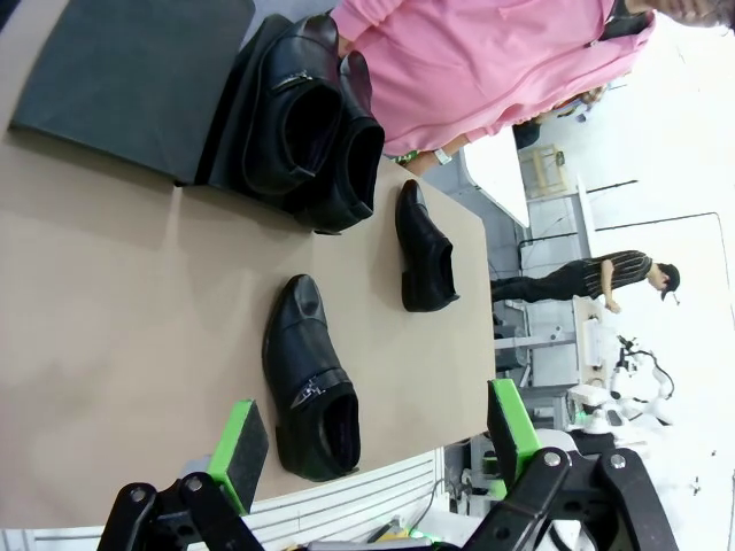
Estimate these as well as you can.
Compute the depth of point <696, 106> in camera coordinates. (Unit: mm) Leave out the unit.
3199
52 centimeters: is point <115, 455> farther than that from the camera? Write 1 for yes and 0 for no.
0
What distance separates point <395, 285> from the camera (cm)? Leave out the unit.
78.3
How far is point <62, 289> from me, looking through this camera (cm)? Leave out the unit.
33.5
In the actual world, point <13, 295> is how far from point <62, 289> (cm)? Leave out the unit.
5.5
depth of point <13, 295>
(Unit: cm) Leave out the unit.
29.2
